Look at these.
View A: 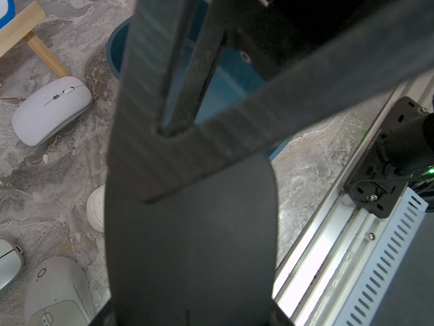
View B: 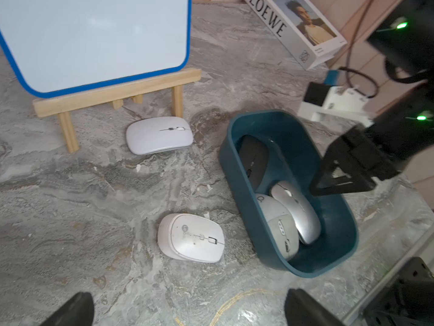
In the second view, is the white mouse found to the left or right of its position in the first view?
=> right
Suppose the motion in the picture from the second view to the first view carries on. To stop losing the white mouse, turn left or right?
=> left
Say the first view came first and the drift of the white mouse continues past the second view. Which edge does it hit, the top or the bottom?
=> the bottom
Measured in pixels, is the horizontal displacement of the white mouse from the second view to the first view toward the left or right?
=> left
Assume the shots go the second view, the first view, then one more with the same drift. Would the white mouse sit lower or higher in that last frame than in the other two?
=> higher
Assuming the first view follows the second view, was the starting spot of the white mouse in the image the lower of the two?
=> yes
